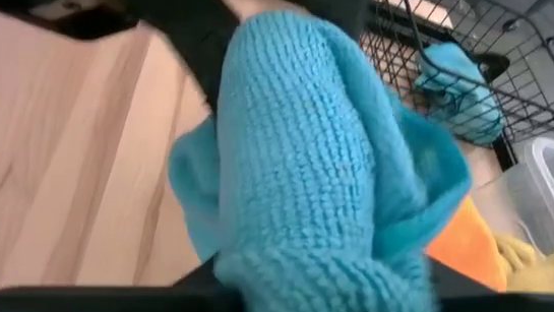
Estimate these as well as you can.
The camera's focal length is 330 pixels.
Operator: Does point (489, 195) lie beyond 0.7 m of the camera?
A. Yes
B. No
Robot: B
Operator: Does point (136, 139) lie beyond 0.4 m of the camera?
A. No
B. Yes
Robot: A
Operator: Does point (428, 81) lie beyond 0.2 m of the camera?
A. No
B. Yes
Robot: B
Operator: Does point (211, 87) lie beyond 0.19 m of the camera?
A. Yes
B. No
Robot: B
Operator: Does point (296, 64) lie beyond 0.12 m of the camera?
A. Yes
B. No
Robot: B
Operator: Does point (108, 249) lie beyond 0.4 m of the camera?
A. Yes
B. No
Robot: B
